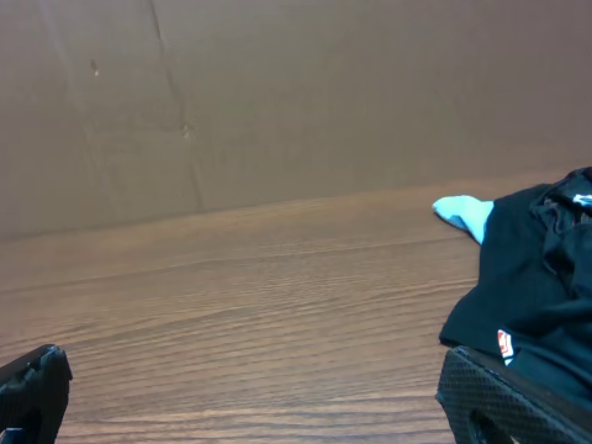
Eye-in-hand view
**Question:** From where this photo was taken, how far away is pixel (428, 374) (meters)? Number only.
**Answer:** 0.314

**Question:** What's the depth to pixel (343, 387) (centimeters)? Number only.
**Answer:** 30.9

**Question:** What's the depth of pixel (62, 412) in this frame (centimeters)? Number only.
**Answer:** 8.8

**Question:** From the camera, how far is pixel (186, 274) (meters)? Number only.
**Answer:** 0.477

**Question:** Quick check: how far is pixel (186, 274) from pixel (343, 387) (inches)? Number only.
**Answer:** 9.7

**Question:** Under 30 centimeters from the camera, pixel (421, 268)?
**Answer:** No.

